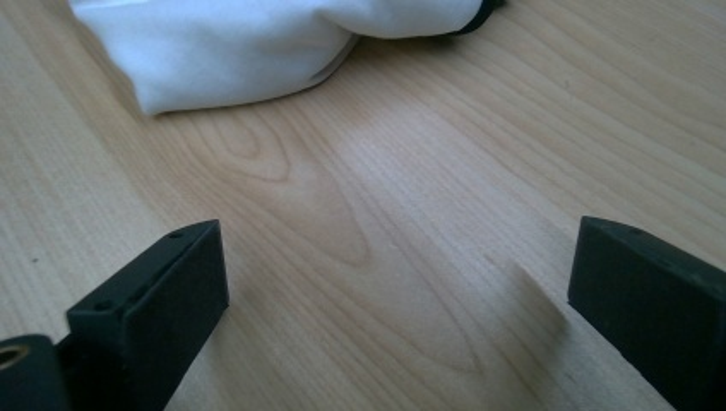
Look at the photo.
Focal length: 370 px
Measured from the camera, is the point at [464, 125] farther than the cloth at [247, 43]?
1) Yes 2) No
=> 1
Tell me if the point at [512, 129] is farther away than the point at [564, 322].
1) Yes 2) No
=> 1
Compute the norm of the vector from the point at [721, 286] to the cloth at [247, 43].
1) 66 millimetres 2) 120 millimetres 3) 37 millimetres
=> 2
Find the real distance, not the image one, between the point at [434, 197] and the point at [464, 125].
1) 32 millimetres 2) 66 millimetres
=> 1
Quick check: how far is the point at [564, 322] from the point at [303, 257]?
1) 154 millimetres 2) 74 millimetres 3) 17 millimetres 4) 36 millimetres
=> 2
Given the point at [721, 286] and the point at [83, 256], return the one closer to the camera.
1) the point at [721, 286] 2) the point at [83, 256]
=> 1
